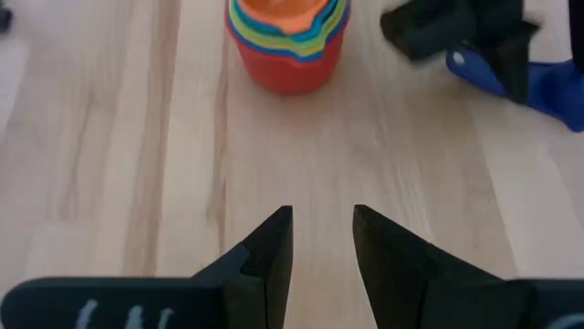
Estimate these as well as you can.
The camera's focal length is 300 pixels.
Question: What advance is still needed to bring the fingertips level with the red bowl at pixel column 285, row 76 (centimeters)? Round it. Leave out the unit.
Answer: 11

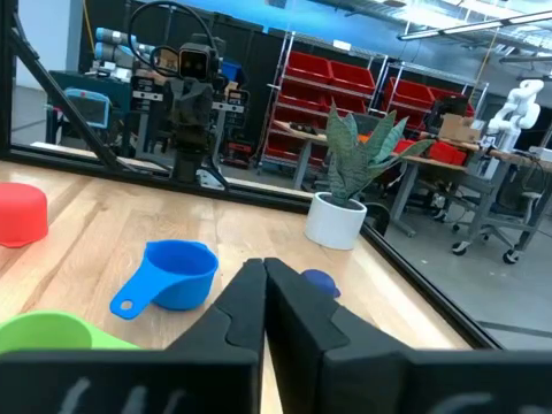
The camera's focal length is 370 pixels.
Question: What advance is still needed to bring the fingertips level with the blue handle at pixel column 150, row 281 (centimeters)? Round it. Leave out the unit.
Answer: 20

